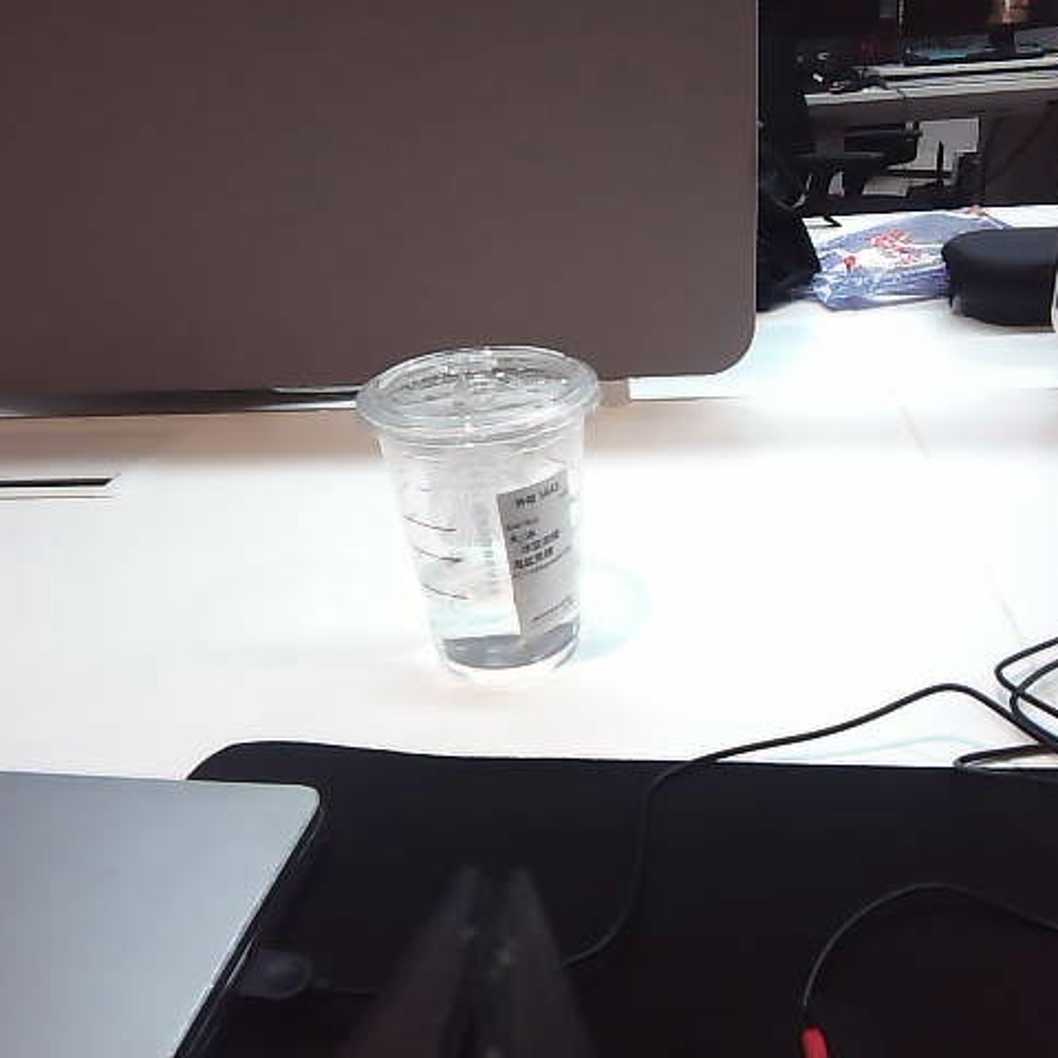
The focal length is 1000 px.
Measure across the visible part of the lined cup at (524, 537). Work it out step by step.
True size: about 13.5 cm
Opposite edges: (463, 350), (563, 653)
Apparent size = sqrt((563 - 463)^2 + (653 - 350)^2) = 319 px
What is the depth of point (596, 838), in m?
0.329
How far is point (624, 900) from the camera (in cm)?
30.4
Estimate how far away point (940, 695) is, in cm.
39.9
